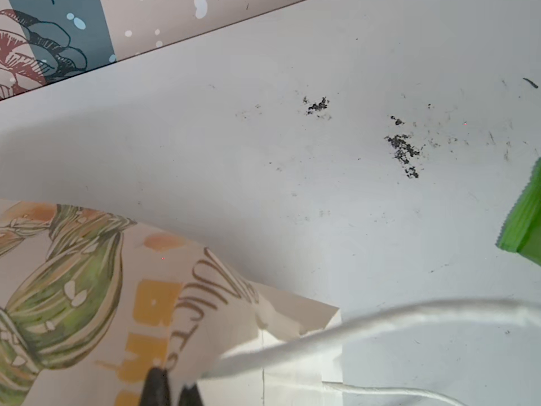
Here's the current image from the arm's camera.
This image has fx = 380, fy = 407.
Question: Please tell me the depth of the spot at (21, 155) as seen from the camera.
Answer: Maybe 34.0 cm.

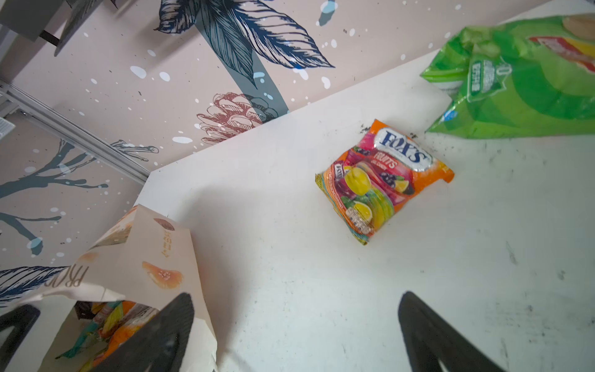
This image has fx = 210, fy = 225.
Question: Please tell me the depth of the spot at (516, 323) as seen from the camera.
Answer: Maybe 18.4 cm.

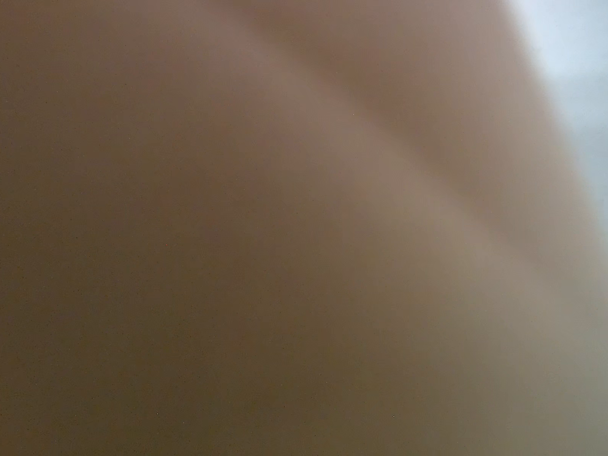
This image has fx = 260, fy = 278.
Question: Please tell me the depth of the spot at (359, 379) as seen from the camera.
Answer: Maybe 3.4 cm.

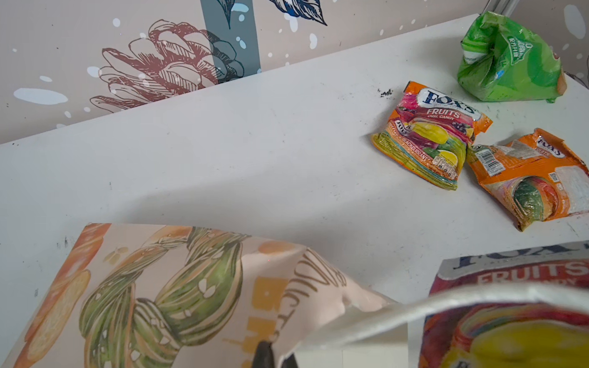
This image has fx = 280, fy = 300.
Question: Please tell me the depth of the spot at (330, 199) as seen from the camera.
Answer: Maybe 39.6 cm.

